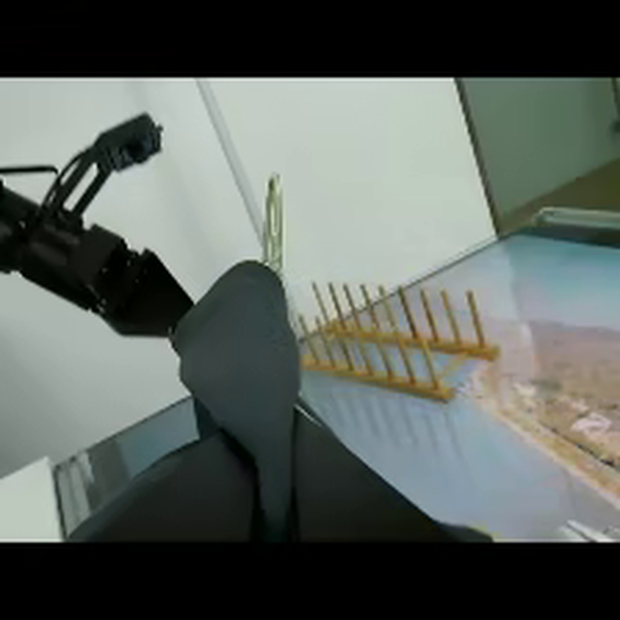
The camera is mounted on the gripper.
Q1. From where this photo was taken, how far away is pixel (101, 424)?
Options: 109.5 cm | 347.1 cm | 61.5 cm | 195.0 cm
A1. 109.5 cm

